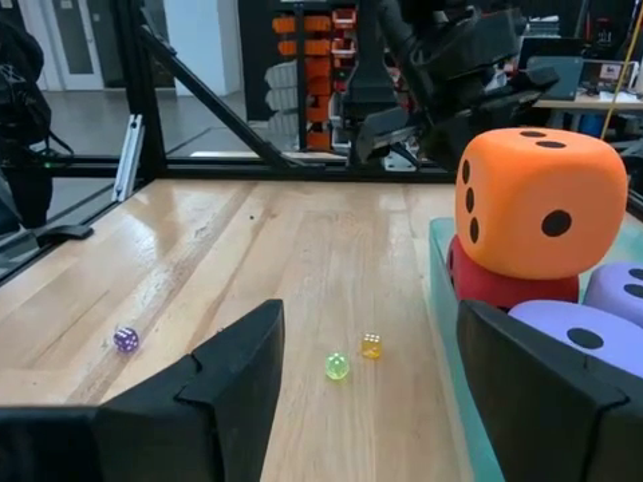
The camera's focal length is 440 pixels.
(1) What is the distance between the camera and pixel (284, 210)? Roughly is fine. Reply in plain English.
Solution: The photo places pixel (284, 210) at a depth of 24 inches.
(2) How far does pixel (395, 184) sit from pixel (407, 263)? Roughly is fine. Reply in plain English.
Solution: Straight-line distance, pixel (407, 263) to pixel (395, 184): 10 inches.
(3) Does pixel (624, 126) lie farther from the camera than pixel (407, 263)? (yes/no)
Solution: yes
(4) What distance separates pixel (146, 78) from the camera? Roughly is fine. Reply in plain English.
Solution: Relative to the camera, pixel (146, 78) sits at a depth of 27 inches.
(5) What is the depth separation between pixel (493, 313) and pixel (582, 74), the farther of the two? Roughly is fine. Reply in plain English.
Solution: Depth-wise, pixel (582, 74) exceeds pixel (493, 313) by 78 inches.
